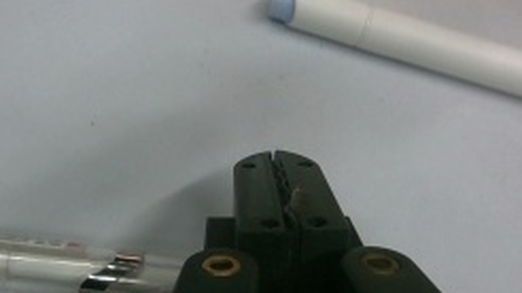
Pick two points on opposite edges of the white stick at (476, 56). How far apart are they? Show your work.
Physical span ≈ 1.3 cm
Edge pixels: (469, 81), (482, 38)
Span in the image = √((482 − 469)² + (81 − 38)²) = 45 px
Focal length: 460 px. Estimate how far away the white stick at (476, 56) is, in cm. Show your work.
Depth = focal length × physical span / span in the image = 460 × 1.3 / 45 = 13.3 cm
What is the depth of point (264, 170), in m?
0.095
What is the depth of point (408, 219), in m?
0.124
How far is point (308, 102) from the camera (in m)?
0.135
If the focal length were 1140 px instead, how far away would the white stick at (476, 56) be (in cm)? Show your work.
Depth = focal length × physical span / span in the image = 1140 × 1.3 / 45 = 32.9 cm
